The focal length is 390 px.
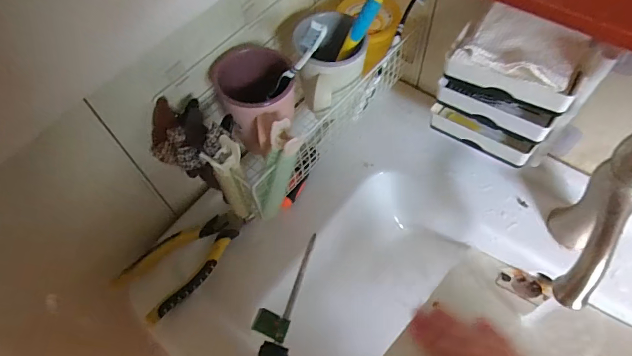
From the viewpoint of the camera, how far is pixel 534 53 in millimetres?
386

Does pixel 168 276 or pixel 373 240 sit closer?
pixel 168 276

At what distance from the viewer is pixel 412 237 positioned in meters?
0.561

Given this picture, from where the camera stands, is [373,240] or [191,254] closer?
[191,254]

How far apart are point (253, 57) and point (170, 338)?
0.313m

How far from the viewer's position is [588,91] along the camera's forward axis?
1.196 ft

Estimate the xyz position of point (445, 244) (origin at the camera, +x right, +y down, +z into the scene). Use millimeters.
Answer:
(184, 95, 560)

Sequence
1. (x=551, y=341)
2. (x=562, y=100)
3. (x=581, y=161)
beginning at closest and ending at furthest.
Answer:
1. (x=562, y=100)
2. (x=551, y=341)
3. (x=581, y=161)

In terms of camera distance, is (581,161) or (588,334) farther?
(581,161)

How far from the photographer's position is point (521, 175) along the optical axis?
0.524 meters

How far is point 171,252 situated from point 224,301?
8.4 cm

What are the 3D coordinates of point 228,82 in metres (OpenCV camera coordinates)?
(-0.090, -0.098, 0.403)

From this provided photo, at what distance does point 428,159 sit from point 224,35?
31.9 cm

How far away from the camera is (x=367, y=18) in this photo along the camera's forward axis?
1.320 feet

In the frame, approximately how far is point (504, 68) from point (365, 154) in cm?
21.2

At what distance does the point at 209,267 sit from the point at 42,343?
0.333 metres

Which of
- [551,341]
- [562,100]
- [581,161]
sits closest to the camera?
[562,100]

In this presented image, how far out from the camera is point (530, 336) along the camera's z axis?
42.5cm

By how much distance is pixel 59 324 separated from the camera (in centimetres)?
59.4

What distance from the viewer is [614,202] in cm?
36.6

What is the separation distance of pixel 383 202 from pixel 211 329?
0.277 m

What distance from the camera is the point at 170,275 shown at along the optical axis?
1.467 ft

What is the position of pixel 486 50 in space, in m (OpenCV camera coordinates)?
(0.174, -0.130, 0.401)
